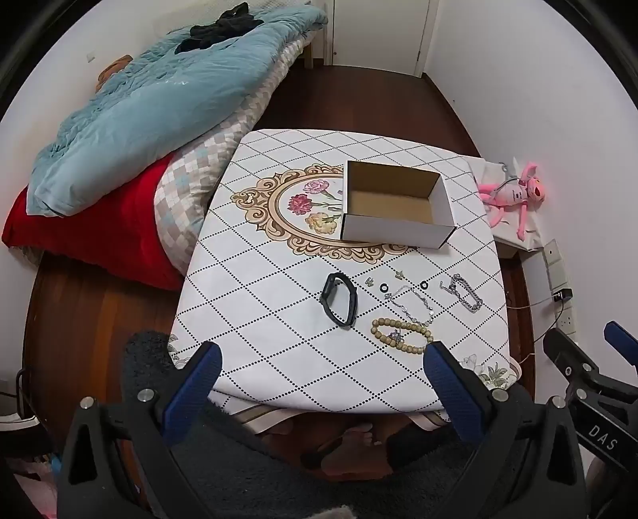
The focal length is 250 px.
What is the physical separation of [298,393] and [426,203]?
39.8 centimetres

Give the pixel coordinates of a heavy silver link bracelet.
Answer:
(464,293)

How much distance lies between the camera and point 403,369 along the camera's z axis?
1.027ft

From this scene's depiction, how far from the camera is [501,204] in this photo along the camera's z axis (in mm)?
748

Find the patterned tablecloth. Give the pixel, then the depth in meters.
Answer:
(278,279), 0.365 meters

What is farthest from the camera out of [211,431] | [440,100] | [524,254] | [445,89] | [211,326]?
[440,100]

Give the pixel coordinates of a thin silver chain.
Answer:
(410, 305)

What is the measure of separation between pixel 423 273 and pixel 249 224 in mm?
304

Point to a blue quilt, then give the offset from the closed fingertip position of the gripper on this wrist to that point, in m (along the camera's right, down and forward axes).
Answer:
(159, 104), offset (-0.351, -0.396, 0.218)

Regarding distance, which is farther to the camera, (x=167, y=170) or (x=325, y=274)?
(x=167, y=170)

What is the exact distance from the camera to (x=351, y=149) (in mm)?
489

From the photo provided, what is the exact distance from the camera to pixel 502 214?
2.447 ft

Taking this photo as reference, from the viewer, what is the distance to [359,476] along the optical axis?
421 mm

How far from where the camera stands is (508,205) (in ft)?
2.408

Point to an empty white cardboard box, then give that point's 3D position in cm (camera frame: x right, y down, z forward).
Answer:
(394, 203), at (13.5, -12.4, 42.5)

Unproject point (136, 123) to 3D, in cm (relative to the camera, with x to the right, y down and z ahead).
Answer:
(-38.2, -30.4, 32.4)

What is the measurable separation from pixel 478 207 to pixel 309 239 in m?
0.369

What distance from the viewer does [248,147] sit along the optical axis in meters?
0.492

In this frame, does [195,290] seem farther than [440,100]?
No

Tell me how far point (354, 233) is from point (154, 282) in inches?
22.56

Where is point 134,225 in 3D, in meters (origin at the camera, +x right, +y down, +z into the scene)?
(-0.405, -0.099, 0.410)

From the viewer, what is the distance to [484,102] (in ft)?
2.904

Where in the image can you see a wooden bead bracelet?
[397,337]
